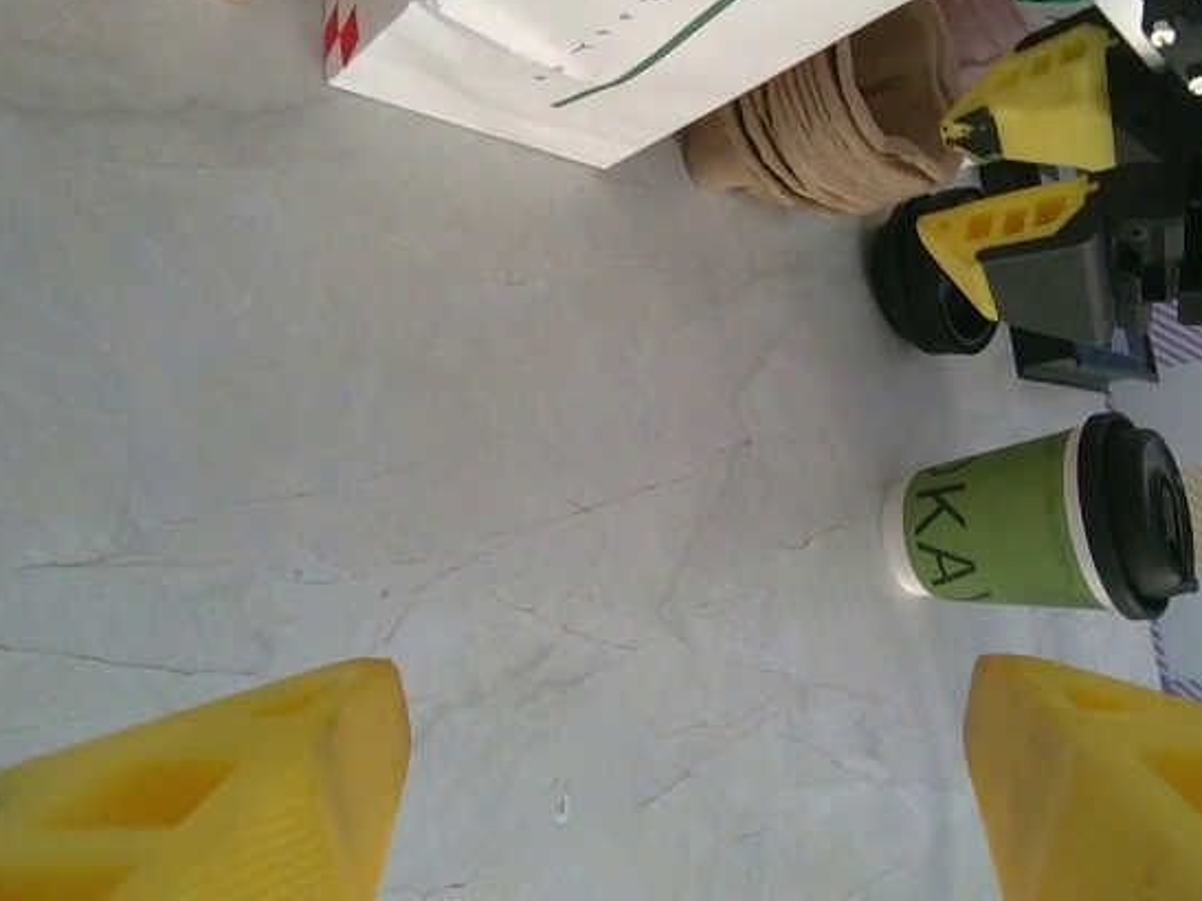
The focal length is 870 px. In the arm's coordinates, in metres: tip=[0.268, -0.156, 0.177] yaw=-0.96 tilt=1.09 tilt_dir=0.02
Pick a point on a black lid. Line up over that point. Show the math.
Black lid: at (1137, 515)
Where the gripper would land: (169, 709)
Error right in the picture: about 0.301 m
Error up in the picture: about 0.070 m
Picture right, in the arm's axes = (cos(yaw), sin(yaw)) = (cos(-0.96), sin(-0.96)) = (0.574, -0.819)
Picture up, in the arm's axes = (-sin(yaw), cos(yaw)) = (0.819, 0.574)
Move = error right * picture right + error up * picture up = 0.301 * (0.574, -0.819) + 0.070 * (0.819, 0.574) = (0.230, -0.206) m
Goal = tip + move = (0.268, -0.156) + (0.230, -0.206) = (0.498, -0.362) m
Distance to move = sqrt(0.230^2 + (-0.206)^2) = 0.309 m
Already lined up (within 0.02 m)? 0.309 >= 0.02, so no
